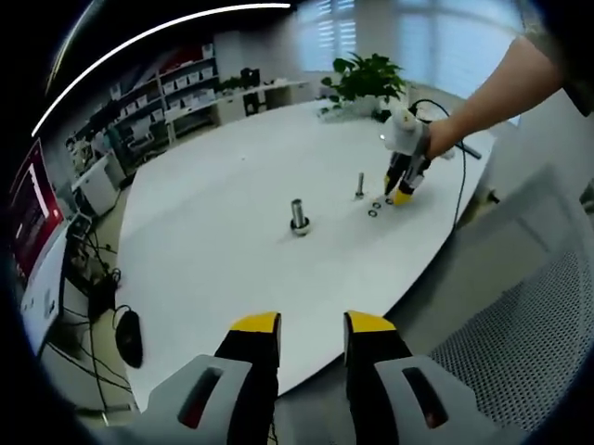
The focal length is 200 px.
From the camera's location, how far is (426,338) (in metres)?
0.209

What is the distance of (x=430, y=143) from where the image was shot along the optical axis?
0.275 meters

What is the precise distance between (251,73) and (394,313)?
3.988 m

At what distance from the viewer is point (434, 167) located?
521 millimetres

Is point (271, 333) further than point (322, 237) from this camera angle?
No

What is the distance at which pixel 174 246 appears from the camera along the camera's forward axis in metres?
0.360

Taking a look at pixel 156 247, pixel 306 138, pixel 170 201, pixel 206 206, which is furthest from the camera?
pixel 306 138

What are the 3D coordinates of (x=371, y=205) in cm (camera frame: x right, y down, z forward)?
(13.3, -4.4, 40.6)

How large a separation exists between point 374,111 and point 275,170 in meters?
0.715

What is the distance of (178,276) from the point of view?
0.307m

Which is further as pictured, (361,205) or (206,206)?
(206,206)

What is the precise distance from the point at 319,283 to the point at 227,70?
17.451ft

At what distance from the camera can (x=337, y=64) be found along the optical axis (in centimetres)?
72.0

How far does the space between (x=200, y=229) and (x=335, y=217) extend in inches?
11.68

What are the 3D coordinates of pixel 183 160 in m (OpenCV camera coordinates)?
(-0.545, -0.282, 0.689)

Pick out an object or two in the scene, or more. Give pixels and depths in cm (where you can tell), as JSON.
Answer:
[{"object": "thin stud", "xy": [359, 185], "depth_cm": 41.5}, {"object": "thick stud", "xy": [299, 216], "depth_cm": 33.4}, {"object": "potted plant", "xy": [367, 79], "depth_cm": 69.9}, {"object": "cable", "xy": [463, 176]}, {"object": "monitor", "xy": [32, 232]}, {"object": "grey mesh chair", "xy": [520, 343]}]

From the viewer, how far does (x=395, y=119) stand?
0.248m

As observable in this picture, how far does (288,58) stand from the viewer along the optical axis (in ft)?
10.004
